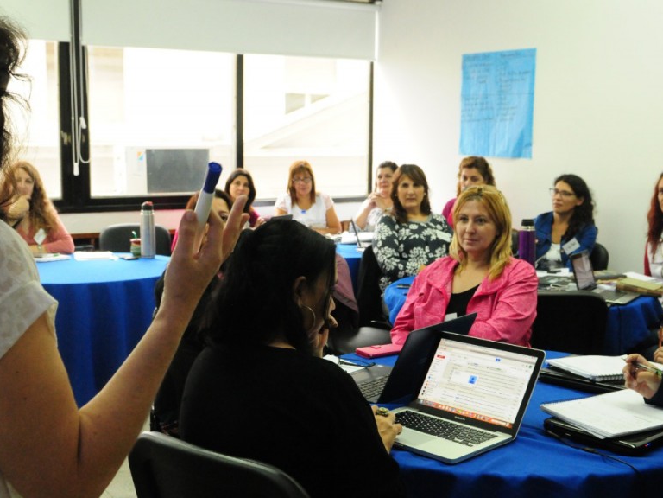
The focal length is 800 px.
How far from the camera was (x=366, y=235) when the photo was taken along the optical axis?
21.2 ft

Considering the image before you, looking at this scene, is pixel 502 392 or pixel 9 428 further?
pixel 502 392

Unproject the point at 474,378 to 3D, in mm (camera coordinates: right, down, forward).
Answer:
(390, 353, 2182)

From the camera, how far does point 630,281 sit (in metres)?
4.36

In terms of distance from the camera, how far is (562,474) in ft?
5.94

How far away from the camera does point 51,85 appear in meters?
6.72

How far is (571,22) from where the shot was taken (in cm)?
609

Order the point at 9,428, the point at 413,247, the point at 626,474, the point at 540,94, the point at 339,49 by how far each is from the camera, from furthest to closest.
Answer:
1. the point at 339,49
2. the point at 540,94
3. the point at 413,247
4. the point at 626,474
5. the point at 9,428

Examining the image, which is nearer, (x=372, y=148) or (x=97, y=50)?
(x=97, y=50)

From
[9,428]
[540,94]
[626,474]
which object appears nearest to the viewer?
[9,428]

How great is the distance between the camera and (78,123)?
22.1 feet

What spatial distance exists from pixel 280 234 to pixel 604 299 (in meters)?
2.57

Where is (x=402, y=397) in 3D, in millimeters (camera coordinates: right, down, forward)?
(205, 426, 2294)

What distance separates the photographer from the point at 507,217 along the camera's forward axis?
10.9ft

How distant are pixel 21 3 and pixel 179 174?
6.34ft

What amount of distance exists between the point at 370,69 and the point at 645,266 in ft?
13.7

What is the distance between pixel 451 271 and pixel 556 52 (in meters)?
3.49

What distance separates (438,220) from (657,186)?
55.3 inches

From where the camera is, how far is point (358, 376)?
2.50m

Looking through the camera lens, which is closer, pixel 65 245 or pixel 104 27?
pixel 65 245

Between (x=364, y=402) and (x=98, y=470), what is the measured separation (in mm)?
899

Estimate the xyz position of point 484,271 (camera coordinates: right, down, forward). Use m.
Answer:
(0.64, 0.09, 3.34)

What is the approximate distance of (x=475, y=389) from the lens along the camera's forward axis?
7.09 ft
